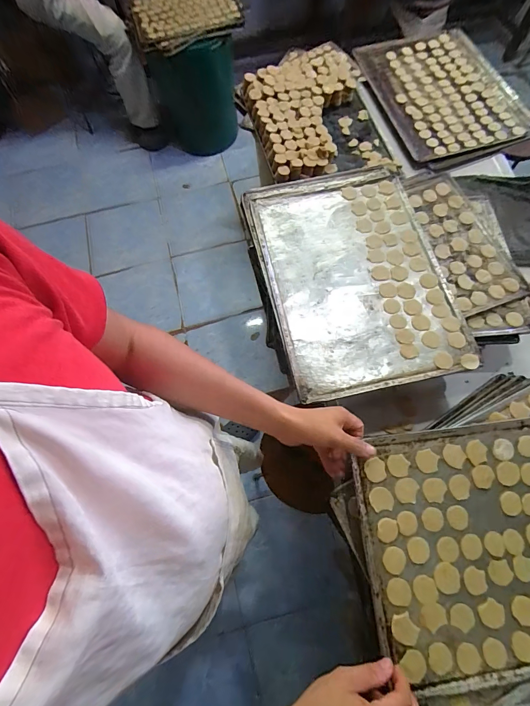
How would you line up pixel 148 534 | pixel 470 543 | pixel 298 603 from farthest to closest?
pixel 298 603 > pixel 470 543 > pixel 148 534

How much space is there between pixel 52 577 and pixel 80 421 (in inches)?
3.66

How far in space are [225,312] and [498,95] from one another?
1.213m

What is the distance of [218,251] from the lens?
172.9 cm

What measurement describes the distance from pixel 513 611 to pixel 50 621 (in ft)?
1.902

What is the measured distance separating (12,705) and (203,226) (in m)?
1.810

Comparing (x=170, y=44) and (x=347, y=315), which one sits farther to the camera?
(x=170, y=44)

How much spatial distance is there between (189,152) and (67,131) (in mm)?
668

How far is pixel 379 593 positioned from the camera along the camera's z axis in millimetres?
460

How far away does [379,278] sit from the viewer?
2.147 ft

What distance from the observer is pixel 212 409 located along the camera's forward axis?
0.481 metres

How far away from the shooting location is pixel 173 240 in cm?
172.8

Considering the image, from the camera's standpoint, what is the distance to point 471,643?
1.484 ft

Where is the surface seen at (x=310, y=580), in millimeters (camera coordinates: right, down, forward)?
(171, 851, 1248)

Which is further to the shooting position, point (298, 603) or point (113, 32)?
point (113, 32)

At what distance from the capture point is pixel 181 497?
0.319 meters

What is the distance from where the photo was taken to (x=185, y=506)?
0.319 meters

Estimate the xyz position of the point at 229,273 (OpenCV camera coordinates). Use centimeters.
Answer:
(-18.0, -40.2, 169.2)

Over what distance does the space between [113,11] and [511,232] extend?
5.978 feet

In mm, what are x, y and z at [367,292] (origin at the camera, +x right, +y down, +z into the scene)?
(198, -117, 646)

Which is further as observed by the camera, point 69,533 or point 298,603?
point 298,603

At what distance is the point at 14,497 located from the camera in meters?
0.180

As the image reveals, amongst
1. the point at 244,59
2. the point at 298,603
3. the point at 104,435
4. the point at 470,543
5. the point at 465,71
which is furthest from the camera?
the point at 244,59
